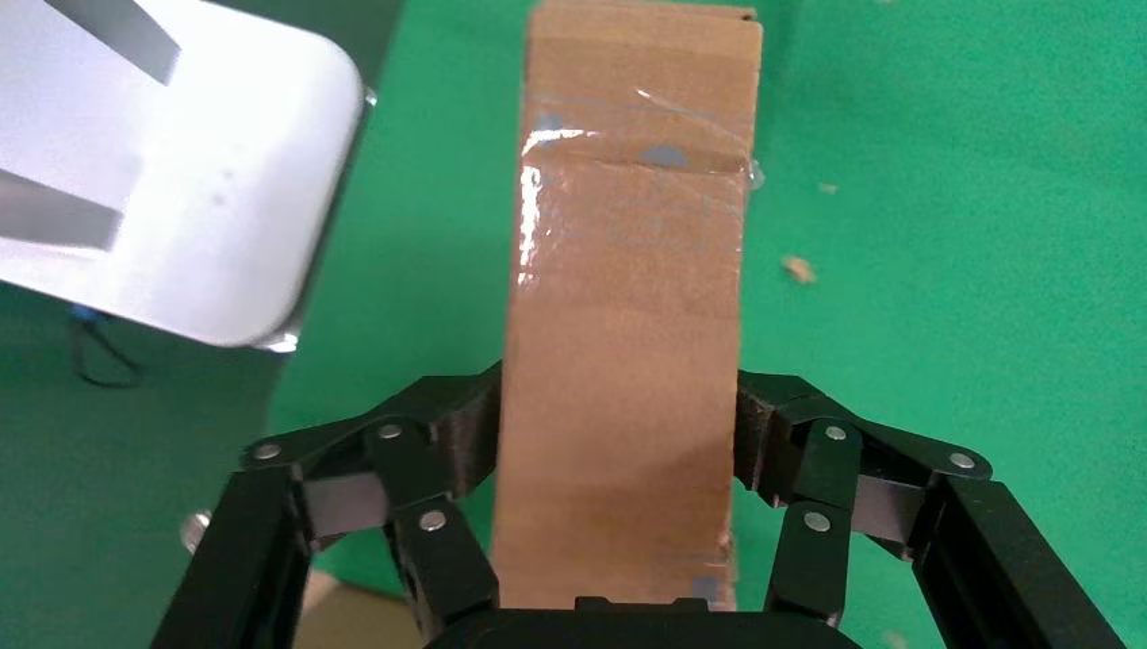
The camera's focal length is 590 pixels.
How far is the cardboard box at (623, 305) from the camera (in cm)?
12.7
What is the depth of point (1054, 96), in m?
0.388
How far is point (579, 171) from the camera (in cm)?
12.3
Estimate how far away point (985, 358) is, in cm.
37.4
